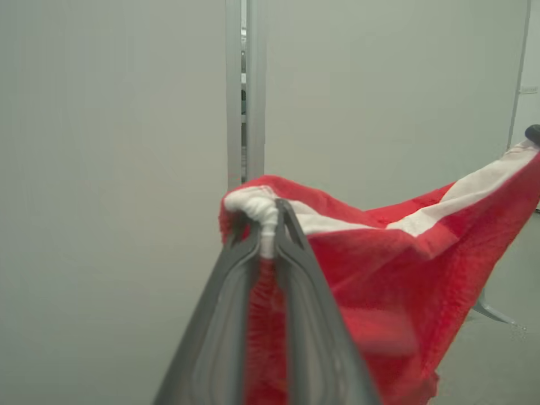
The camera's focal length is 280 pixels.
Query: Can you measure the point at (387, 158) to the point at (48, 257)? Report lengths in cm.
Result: Best guess: 73 cm.
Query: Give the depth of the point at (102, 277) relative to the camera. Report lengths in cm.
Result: 45 cm from the camera.
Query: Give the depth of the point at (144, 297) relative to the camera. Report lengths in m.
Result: It's 0.49 m away.
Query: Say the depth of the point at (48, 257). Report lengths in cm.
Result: The camera is 41 cm from the point at (48, 257).
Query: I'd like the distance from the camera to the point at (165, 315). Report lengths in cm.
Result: Close to 51 cm.
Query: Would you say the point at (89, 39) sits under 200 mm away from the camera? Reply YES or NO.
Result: NO
